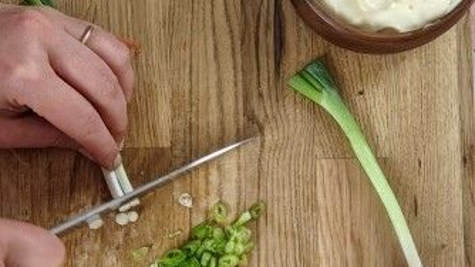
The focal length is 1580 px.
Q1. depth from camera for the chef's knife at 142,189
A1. 92.7 cm

